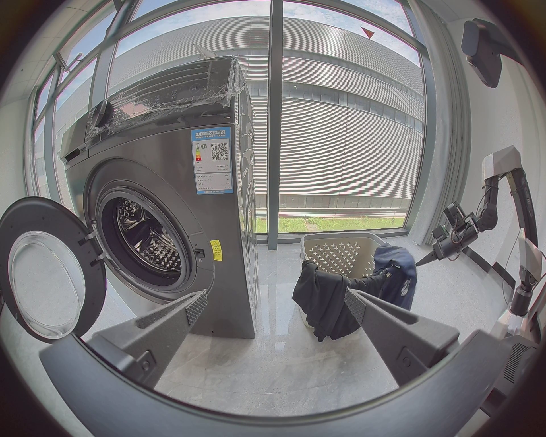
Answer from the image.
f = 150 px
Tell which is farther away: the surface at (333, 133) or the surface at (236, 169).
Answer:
surface at (333, 133)
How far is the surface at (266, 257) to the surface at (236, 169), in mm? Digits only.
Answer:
847
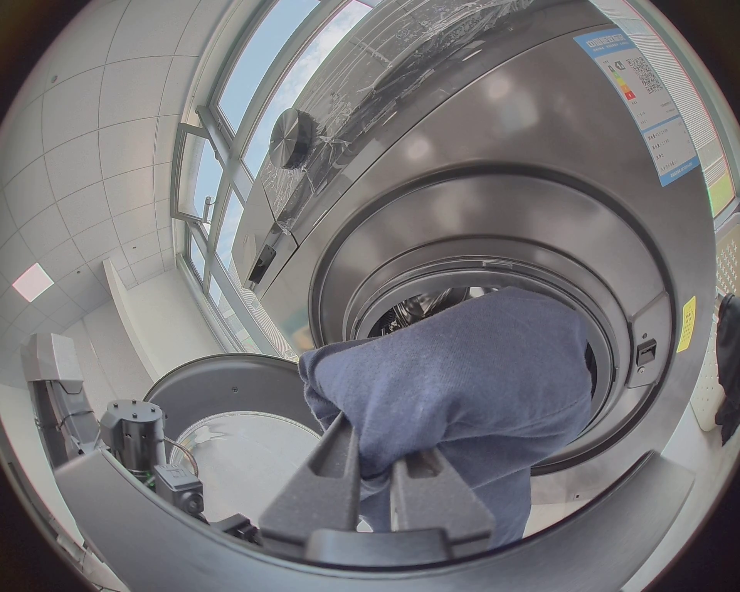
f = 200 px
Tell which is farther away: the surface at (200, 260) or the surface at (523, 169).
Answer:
surface at (200, 260)
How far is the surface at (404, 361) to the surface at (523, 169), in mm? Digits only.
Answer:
135
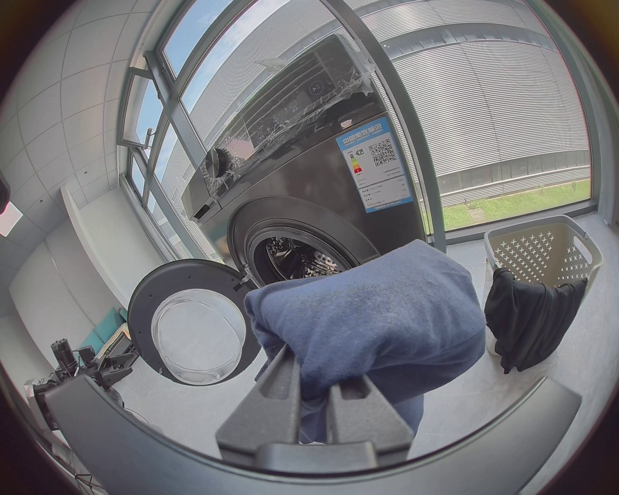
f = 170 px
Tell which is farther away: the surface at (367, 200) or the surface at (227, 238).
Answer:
surface at (227, 238)
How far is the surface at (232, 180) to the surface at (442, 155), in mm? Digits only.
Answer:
993
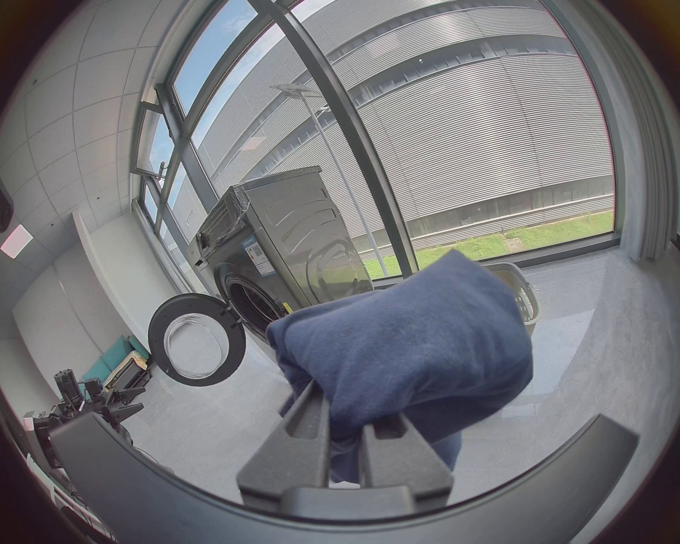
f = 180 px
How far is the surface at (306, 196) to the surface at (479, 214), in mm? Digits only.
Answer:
912
